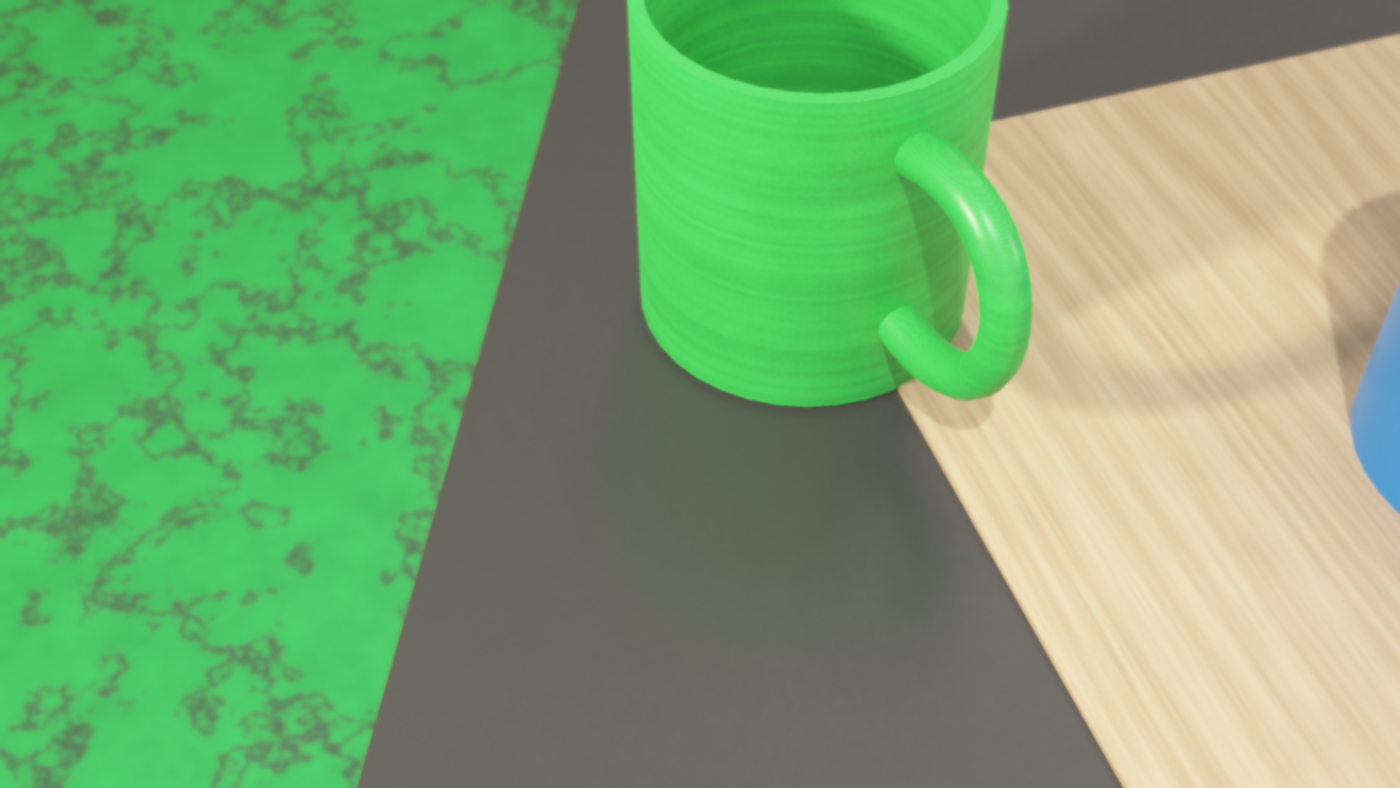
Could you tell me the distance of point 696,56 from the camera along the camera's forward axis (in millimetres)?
375

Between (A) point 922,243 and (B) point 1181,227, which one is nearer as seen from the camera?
(A) point 922,243

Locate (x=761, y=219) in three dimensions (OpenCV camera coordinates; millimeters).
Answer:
(12, -34, 331)

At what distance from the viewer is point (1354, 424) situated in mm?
358

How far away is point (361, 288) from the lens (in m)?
1.766

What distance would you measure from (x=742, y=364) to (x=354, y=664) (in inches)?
45.06

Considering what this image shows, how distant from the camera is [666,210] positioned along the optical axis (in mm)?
347

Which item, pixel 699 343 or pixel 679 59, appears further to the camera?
pixel 699 343

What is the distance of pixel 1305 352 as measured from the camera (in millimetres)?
377

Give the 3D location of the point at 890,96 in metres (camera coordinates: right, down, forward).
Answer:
(0.035, -0.054, 0.310)

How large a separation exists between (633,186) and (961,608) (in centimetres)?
14.6

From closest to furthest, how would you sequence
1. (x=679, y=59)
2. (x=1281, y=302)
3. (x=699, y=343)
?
(x=679, y=59) → (x=699, y=343) → (x=1281, y=302)

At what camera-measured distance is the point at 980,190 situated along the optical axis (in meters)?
0.307

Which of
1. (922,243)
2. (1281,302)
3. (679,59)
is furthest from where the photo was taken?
(1281,302)

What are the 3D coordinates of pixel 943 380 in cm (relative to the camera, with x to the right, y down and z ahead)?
(4.8, -0.3, 33.7)

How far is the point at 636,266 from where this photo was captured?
0.400 meters

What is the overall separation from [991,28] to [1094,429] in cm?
9.0

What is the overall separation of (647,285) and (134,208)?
1614 millimetres

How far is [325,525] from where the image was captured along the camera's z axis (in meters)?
1.545

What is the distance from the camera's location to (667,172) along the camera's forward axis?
0.339m

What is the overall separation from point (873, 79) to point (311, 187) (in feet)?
5.167

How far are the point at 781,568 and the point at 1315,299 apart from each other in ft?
0.479

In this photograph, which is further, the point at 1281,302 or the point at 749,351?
the point at 1281,302
